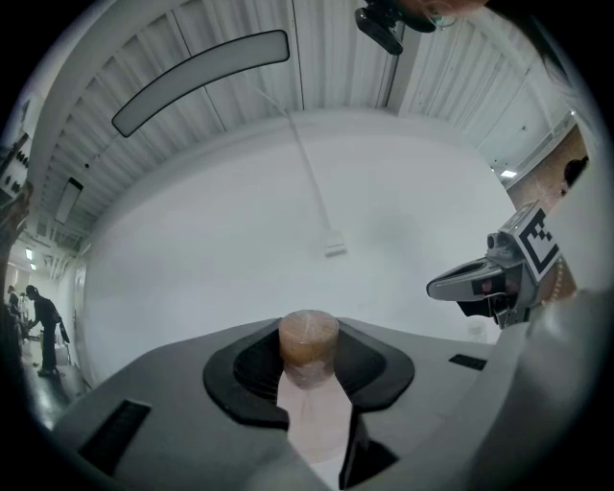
| farthest of the spot at (342, 216) and the packing tape roll seen at (309, 345) | The spot at (342, 216). |
| farther-by the spot at (285, 111) vs the spot at (287, 164) | 0.23 meters. |
| nearer of the spot at (373, 339) and the spot at (395, 200) | The spot at (373, 339). |
| lens-to-spot at (356, 207) distance | 0.65 meters. |
| the spot at (417, 234) depth | 0.59 meters. |
| 3D distance between the spot at (285, 111) and the packing tape roll seen at (309, 345) | 1.57 meters. |
